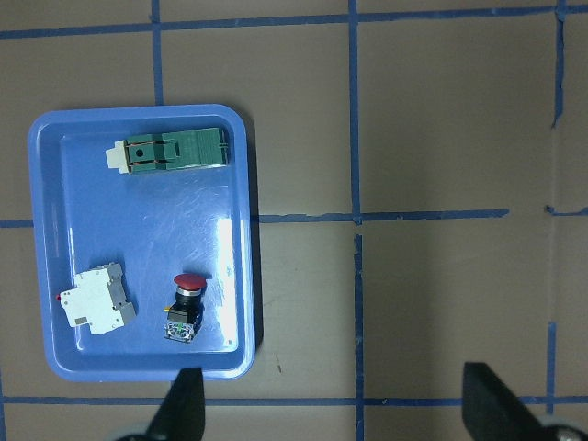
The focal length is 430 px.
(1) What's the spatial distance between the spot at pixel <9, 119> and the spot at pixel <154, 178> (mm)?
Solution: Looks like 193 millimeters.
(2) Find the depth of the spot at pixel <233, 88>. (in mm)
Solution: Its depth is about 514 millimeters.
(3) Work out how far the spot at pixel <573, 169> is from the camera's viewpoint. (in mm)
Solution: About 513 millimeters from the camera.
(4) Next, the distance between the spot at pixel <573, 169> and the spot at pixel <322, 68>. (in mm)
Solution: It comes to 326 millimeters.
